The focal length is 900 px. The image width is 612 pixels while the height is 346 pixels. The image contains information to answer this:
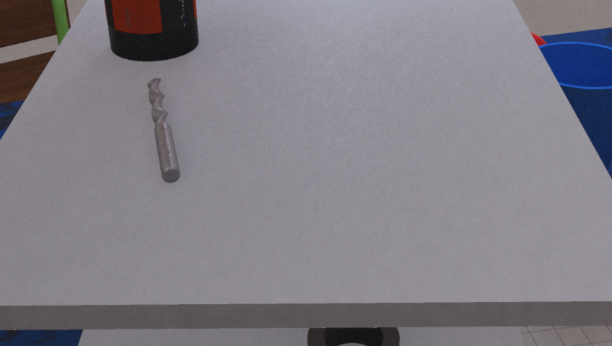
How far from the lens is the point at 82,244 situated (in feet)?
1.038

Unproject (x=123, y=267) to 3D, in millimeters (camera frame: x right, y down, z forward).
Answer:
(-62, 32, 304)

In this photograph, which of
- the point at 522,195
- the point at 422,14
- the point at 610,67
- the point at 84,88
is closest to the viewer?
the point at 522,195

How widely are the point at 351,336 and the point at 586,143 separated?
18.7 centimetres

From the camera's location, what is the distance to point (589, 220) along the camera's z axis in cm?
32.4

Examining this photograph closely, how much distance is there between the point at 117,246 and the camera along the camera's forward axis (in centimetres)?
31.5

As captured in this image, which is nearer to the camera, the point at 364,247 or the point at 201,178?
the point at 364,247

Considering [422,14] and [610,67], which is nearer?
[422,14]

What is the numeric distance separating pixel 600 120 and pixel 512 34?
169 millimetres

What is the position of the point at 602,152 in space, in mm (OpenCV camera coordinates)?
(209, -15, 634)

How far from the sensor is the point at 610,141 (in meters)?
0.631

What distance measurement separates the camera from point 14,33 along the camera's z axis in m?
1.979

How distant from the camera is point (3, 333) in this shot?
0.531 meters

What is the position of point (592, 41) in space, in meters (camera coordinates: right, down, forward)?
(0.287, -0.132, 0.899)

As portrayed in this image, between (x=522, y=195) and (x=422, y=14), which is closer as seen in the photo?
(x=522, y=195)

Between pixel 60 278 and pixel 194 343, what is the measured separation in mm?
215

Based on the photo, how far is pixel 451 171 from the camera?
1.166 ft

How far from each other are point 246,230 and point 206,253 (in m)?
0.019

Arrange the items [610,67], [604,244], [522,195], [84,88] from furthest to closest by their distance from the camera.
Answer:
[610,67] > [84,88] > [522,195] > [604,244]

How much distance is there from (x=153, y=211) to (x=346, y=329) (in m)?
0.195

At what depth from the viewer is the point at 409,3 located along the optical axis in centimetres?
52.0

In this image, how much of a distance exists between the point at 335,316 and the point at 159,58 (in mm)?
211

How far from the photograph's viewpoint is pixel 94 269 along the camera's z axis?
0.996ft
